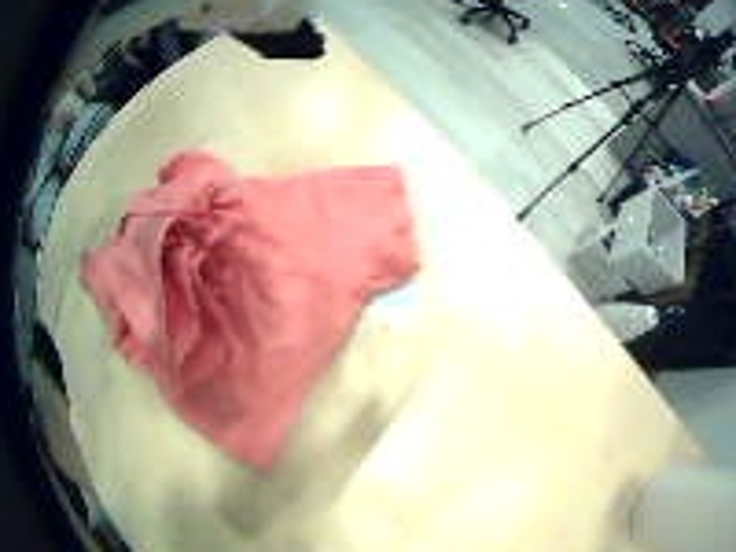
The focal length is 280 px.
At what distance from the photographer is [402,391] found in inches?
10.52

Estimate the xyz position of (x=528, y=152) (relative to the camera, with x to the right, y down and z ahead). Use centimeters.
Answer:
(81.7, -71.3, 127.5)

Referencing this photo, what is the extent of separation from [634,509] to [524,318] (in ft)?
1.176

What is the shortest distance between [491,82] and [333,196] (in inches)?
69.42

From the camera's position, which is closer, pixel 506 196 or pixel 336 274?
pixel 336 274

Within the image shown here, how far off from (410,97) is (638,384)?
1.585 m

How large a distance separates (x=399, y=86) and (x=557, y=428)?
1657mm

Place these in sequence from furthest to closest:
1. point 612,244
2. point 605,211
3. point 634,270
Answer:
point 605,211 > point 612,244 > point 634,270

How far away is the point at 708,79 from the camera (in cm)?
83.0

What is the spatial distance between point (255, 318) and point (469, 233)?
9.34 inches

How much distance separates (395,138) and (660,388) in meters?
1.530

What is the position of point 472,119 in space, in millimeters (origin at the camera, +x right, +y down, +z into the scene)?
(491, -866, 1324)

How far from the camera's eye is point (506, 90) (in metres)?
1.419

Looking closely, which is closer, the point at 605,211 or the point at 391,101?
the point at 391,101

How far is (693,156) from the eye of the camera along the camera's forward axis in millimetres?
747

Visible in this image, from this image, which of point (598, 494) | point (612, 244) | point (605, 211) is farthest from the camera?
point (605, 211)

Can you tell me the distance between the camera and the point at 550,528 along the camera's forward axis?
0.206m

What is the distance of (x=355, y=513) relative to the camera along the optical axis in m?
0.236

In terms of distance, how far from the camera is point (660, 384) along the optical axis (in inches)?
29.09

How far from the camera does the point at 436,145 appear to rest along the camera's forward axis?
347 millimetres

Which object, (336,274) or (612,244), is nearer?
(336,274)

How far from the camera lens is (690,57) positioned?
370 mm

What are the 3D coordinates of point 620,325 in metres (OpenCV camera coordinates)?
(0.909, 0.197, 0.718)
